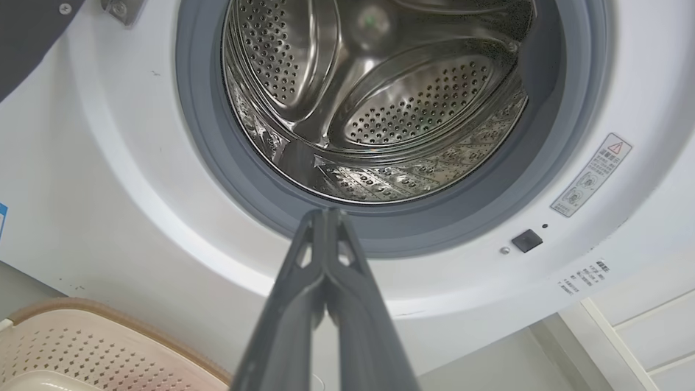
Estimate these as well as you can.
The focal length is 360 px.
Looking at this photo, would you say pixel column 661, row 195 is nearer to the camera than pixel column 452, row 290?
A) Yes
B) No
A) Yes
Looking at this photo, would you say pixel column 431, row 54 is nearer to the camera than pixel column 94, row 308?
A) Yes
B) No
B) No
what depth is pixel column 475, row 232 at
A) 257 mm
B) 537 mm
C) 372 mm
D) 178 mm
C) 372 mm
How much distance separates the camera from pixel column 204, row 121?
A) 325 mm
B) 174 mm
A) 325 mm
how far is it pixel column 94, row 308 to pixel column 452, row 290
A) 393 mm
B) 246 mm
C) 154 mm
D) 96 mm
A) 393 mm
